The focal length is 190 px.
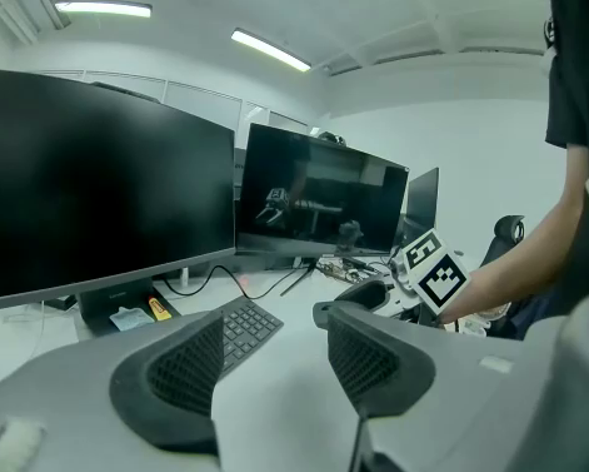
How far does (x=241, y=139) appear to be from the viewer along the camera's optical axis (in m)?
2.746

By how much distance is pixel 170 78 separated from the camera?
1.782 meters

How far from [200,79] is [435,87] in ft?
11.468

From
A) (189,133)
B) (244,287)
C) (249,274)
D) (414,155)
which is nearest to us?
(189,133)

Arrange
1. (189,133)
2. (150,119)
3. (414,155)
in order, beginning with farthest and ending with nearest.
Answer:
(414,155)
(189,133)
(150,119)

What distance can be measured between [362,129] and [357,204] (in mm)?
3022

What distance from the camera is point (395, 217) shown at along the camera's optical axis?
0.709m

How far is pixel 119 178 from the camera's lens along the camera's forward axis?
21.9 centimetres

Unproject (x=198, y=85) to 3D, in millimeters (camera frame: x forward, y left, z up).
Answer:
(2045, 1387, 2190)

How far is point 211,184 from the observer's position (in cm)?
39.3

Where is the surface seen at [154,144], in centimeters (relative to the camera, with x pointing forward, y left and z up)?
(26.0, 24.9, 16.0)

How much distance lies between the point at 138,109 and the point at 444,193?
2949 millimetres

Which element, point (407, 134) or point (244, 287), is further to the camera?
point (407, 134)

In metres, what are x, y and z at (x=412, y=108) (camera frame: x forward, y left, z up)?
(2.250, -1.825, 1.876)

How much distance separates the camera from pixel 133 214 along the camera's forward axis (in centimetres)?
24.9

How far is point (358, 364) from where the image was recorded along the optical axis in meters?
0.074

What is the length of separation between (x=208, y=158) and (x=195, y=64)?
3043 millimetres

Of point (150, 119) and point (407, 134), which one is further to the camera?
point (407, 134)

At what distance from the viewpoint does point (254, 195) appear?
0.488 m

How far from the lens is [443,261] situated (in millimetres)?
197

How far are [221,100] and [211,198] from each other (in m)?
2.929

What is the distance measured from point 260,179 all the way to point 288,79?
11.801 ft

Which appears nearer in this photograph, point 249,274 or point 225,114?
point 249,274
